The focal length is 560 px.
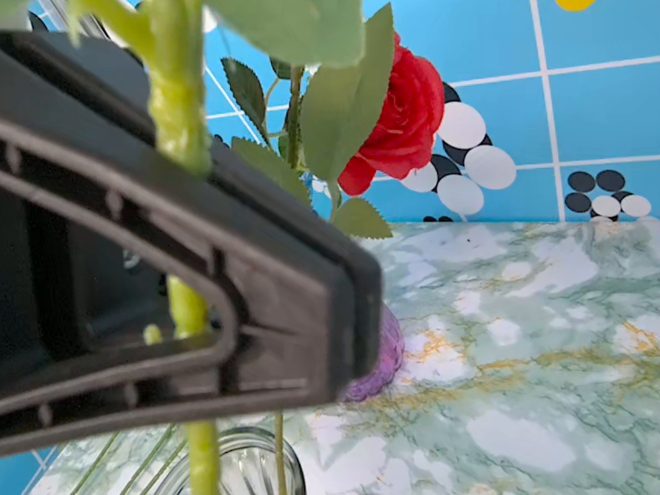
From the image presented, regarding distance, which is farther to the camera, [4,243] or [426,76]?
[426,76]

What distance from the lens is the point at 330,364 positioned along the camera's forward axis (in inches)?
2.70

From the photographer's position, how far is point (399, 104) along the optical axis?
1.036 feet

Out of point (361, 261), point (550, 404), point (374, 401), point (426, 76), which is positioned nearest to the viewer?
point (361, 261)

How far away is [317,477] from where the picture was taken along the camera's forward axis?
0.529m

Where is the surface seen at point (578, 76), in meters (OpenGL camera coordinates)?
(0.213, 0.142, -0.518)

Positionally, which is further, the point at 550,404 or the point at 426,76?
the point at 550,404

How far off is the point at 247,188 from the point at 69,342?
50 mm

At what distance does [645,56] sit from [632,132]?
0.228 ft

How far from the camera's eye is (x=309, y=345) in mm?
69

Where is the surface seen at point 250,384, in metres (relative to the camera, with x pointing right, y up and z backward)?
(-0.011, -0.017, -0.075)

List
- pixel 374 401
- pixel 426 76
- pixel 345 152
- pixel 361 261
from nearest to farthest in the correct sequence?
1. pixel 361 261
2. pixel 345 152
3. pixel 426 76
4. pixel 374 401

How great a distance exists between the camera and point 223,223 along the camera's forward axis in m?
0.069

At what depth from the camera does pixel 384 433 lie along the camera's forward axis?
0.533m

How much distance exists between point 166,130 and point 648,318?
526 millimetres

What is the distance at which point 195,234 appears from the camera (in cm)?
7.1

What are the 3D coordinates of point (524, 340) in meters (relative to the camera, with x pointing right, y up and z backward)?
(0.173, -0.077, -0.546)

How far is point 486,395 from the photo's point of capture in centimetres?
52.0

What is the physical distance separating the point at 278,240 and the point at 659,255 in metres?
0.567

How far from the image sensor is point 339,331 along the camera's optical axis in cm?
6.8

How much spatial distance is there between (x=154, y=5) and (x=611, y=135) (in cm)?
55.1

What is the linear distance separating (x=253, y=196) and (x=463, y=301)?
55.6 centimetres
